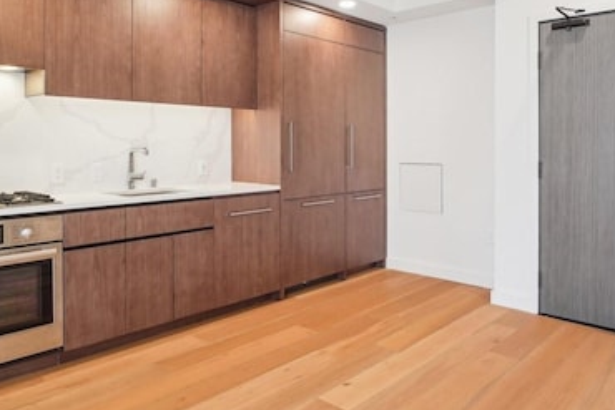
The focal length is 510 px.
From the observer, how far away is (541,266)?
3807 millimetres

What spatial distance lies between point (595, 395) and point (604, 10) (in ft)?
7.91

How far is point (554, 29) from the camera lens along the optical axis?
11.6 ft

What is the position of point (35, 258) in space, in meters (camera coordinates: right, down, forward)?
(-1.45, 0.28, 2.75)

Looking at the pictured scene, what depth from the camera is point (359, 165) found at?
4822mm

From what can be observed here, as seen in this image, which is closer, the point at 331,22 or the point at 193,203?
the point at 193,203

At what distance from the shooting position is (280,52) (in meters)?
4.02

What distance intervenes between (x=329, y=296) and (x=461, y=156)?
67.7 inches

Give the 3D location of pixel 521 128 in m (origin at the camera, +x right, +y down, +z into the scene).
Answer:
(1.61, -0.59, 3.81)

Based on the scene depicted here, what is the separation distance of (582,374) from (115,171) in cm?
322

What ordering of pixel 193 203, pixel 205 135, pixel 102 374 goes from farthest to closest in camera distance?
1. pixel 205 135
2. pixel 193 203
3. pixel 102 374

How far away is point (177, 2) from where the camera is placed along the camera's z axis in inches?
141

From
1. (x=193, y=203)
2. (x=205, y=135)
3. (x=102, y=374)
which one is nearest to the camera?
(x=102, y=374)

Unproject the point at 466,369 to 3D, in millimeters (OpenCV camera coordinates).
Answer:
(876, 898, 2915)

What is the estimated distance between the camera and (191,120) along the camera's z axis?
13.5ft

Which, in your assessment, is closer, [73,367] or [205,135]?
[73,367]

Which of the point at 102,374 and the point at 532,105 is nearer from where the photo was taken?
the point at 102,374

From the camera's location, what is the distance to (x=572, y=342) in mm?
3308

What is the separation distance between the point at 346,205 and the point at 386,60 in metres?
1.54

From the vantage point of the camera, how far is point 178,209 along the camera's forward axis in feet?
11.1

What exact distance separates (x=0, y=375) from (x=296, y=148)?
2514 mm

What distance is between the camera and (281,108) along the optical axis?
405cm

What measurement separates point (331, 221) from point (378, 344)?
1527 millimetres
